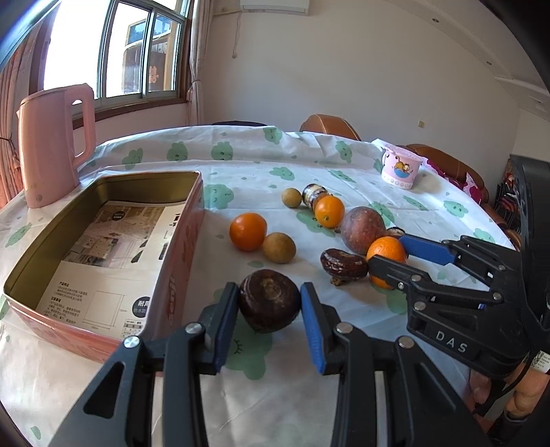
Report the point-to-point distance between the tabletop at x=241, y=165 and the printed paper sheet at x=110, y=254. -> Between the tabletop at x=241, y=165 and the printed paper sheet at x=110, y=254, the distance is 0.283 metres.
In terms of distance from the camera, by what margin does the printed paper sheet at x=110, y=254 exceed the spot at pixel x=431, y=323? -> Along the optical axis, the printed paper sheet at x=110, y=254 is offset behind the spot at pixel x=431, y=323 by 0.086 metres.
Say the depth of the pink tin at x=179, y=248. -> Along the camera's viewing axis, the pink tin at x=179, y=248 is 0.135 metres out.
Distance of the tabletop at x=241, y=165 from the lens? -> In this image, the depth of the tabletop at x=241, y=165 is roughly 0.378 metres.
